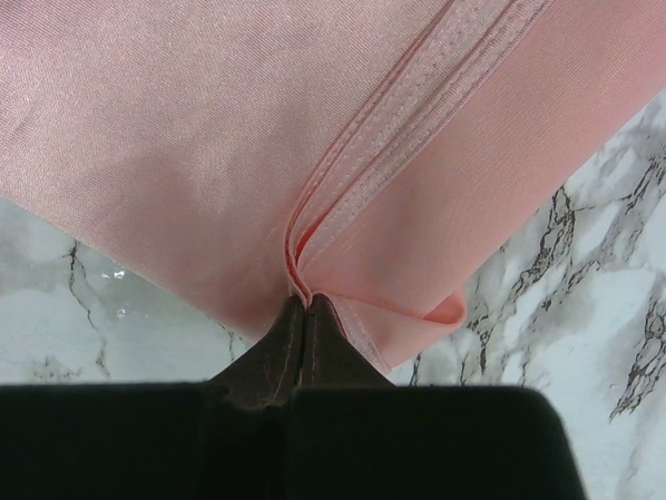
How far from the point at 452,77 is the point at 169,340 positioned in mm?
127

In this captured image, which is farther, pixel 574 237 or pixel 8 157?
pixel 574 237

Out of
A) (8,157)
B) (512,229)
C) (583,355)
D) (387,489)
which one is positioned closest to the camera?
(387,489)

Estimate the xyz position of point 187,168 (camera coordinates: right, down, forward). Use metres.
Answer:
(-0.042, -0.023, 0.124)

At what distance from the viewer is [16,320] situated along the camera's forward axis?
148 millimetres

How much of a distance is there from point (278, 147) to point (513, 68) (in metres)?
0.068

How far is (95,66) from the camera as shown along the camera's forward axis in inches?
4.41

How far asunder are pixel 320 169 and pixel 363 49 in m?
0.034

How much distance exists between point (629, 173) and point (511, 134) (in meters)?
0.055

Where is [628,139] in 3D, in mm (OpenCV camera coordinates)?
(96, -36, 142)

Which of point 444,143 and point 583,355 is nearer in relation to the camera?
point 444,143

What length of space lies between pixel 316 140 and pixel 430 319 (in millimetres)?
70

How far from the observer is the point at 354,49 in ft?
0.379

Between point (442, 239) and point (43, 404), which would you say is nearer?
point (43, 404)

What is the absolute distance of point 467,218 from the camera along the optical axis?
0.133m

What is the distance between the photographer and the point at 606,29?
0.117 meters

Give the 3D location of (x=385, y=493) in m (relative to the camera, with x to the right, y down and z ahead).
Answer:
(0.004, 0.016, 0.029)

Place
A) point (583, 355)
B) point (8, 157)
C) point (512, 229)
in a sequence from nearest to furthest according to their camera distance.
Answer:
1. point (8, 157)
2. point (512, 229)
3. point (583, 355)

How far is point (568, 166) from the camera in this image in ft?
0.432

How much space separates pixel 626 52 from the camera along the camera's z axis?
119mm

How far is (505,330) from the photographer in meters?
0.171

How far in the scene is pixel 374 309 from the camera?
0.467 feet

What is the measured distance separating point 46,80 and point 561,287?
0.588 ft
